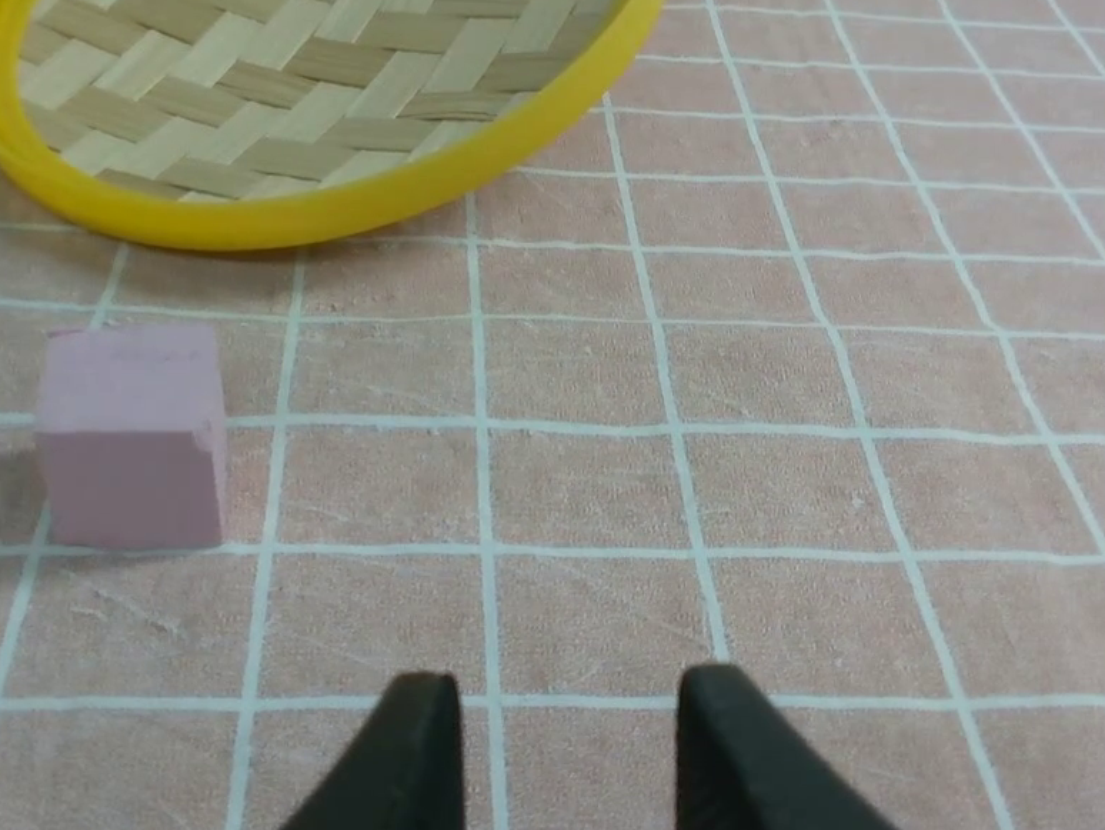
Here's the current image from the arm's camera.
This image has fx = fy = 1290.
Q: Starting from the middle of the photo, should the arm slide left or right to touch the pink cube at (127, 397)?
A: left
Q: If the camera wanted to lean toward the shallow woven lid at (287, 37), which way would it lean, right or left?
A: left
Q: If the arm drove the camera straight at either of the pink cube at (127, 397) or the shallow woven lid at the same speed, which would leave more time to stop before impact?
A: the shallow woven lid
Q: Suppose scene points in front of the lens get negative z values. Which object's z is the maximum of the two, the pink cube at (127, 397) or the shallow woven lid?
A: the pink cube
